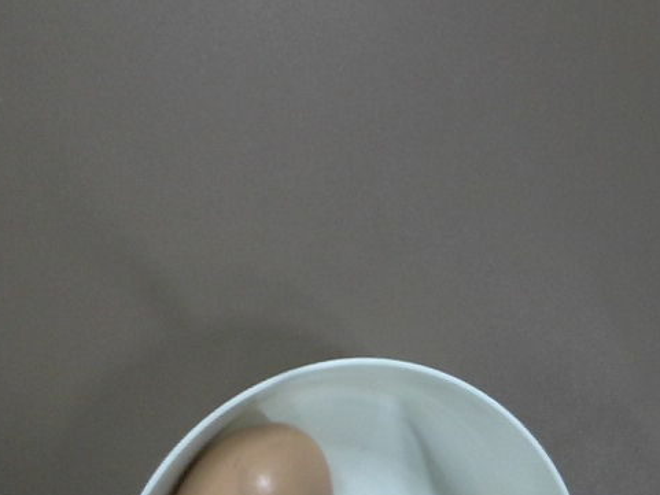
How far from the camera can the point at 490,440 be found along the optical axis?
17.3 cm

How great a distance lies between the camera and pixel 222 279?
0.658 ft

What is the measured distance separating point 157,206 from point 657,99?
0.179 metres

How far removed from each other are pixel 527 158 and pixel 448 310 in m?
0.060

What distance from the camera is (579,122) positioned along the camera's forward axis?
8.79 inches

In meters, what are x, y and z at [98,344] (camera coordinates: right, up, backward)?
(-0.070, -0.030, -0.194)

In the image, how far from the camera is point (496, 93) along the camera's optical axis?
0.219 metres

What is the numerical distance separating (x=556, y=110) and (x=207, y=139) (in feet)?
0.393

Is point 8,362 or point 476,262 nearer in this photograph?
point 8,362

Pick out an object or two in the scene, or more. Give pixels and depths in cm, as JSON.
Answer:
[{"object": "white bowl", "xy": [349, 364], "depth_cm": 15.6}]

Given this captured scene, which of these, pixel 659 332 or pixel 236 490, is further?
pixel 659 332

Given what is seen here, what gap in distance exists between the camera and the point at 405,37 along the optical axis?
21.6 centimetres

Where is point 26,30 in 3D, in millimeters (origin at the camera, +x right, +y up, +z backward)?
(-93, 67, -198)

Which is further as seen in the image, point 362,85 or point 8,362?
point 362,85

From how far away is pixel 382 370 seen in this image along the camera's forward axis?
0.541 ft

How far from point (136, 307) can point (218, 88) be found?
0.243ft

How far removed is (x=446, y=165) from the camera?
0.705 feet

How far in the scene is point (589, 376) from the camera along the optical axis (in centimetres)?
21.6
